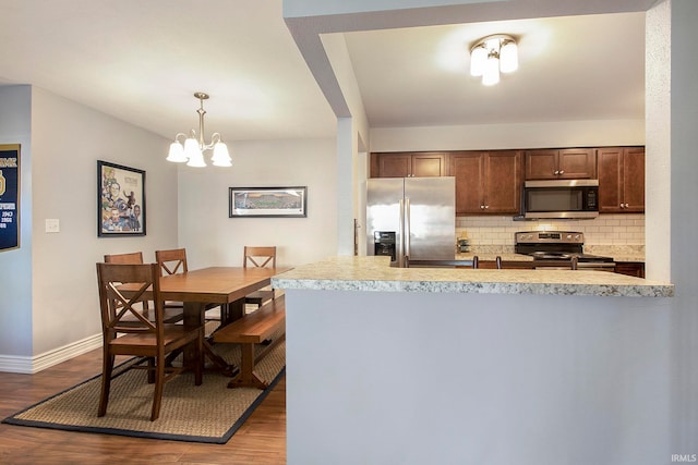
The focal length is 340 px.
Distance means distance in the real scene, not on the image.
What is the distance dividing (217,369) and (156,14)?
2479mm

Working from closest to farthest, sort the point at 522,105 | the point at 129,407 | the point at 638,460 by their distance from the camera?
the point at 638,460, the point at 129,407, the point at 522,105

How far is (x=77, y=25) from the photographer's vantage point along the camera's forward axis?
78.5 inches

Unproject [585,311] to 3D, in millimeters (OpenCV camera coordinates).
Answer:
(773, 261, 1126)

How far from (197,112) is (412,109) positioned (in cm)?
214

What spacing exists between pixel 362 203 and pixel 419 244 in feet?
2.90

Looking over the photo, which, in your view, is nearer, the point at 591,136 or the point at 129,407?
the point at 129,407

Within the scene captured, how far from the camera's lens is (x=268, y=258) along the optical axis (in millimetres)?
4363

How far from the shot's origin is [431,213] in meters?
3.57

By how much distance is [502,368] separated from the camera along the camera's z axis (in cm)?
117

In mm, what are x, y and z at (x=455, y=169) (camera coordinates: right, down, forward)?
(1264, -752, 4086)

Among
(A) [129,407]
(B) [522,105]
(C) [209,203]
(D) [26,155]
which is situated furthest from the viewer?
(C) [209,203]

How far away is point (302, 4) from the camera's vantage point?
4.24 feet

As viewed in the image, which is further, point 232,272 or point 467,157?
point 467,157

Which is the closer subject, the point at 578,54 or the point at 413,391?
the point at 413,391

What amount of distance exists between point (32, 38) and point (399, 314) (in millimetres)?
2770

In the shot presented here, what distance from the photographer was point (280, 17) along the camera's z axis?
1.95 meters

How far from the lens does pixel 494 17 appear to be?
1.31 metres

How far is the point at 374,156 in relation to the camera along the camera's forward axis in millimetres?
4207

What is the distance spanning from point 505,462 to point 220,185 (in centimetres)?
447

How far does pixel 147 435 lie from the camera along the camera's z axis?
1.93 m

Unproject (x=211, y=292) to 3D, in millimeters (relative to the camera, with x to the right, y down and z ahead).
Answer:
(-907, 394, 2260)

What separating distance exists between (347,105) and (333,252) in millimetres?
2511
